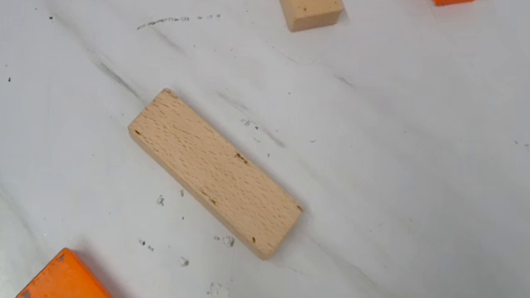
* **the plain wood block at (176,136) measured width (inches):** 1.2
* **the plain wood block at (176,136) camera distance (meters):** 0.203
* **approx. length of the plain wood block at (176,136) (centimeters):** 8.8
